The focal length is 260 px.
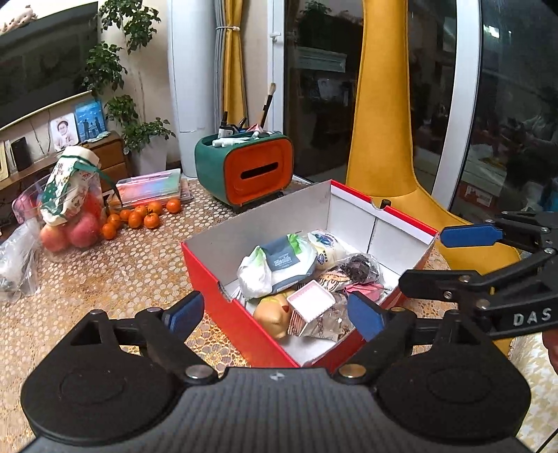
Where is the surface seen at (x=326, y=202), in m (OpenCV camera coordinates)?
(0.090, -0.053, 0.466)

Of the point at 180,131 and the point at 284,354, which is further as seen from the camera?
the point at 180,131

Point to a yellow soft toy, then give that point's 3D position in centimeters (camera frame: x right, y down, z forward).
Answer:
(272,314), at (-0.4, 9.3, 28.9)

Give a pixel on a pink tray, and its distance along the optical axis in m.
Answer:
(310,301), 0.298 m

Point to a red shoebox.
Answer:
(244,335)

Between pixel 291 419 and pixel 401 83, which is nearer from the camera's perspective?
pixel 291 419

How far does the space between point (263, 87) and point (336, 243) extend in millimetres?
1447

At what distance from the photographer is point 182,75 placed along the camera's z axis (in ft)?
4.463

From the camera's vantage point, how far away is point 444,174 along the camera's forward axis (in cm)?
89.3

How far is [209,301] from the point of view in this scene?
0.305m

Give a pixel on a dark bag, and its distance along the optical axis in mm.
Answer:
(359, 267), 345 mm

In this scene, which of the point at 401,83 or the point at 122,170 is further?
the point at 122,170

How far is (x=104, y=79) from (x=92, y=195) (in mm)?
1284

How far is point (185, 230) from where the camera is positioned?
514mm

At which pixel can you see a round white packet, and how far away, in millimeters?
[326, 249], 387 millimeters

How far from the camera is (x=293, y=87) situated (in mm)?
1603

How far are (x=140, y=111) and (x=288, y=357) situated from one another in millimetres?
1830

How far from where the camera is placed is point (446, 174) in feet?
2.903

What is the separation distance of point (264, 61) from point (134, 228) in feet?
4.535

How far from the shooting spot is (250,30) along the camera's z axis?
127.4 centimetres

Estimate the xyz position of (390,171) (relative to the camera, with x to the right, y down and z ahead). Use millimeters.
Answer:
(274, -147, 577)

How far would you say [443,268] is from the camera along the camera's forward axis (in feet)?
1.360
